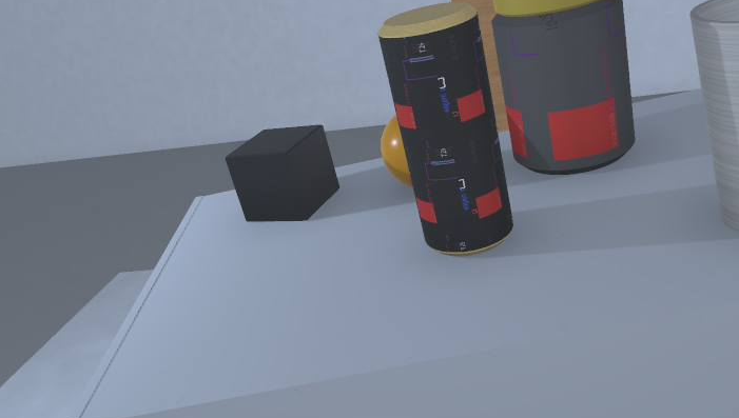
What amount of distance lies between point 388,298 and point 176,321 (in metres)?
0.128

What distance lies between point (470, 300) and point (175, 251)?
0.243 m

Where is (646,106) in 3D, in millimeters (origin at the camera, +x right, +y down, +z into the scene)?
(214, -79, 571)

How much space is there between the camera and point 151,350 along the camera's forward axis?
410 mm

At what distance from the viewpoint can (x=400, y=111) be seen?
400mm

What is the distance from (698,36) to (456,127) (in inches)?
4.81

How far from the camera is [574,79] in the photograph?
458 millimetres

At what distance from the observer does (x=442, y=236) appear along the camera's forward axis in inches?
16.51

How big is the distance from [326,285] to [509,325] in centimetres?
12.1

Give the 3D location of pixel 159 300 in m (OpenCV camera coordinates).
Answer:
(-0.131, 0.057, 0.464)

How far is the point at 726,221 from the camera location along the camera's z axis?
38.5 centimetres

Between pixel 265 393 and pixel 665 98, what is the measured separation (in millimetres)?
401

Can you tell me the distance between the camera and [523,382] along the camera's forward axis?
1.135 feet

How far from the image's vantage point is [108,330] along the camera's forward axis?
1128 mm

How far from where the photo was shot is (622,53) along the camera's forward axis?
0.468 meters

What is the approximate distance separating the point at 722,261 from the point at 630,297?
0.168 feet

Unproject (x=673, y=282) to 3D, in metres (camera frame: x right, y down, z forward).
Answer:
(0.145, 0.035, 0.352)

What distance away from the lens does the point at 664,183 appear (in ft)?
1.468
